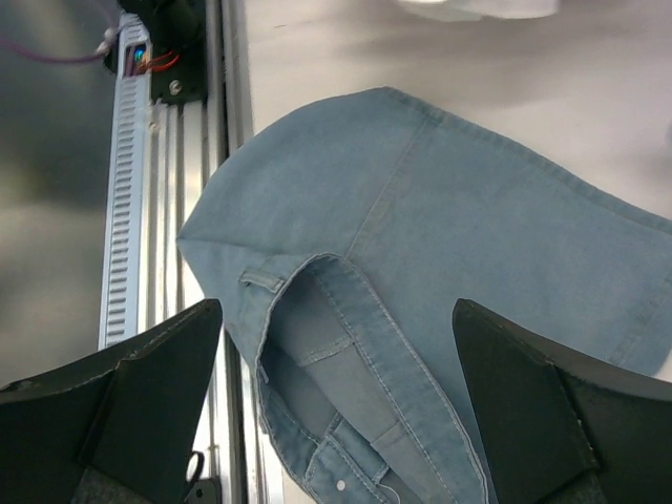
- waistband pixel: column 363, row 318
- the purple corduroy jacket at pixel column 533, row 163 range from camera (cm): Purple corduroy jacket not found
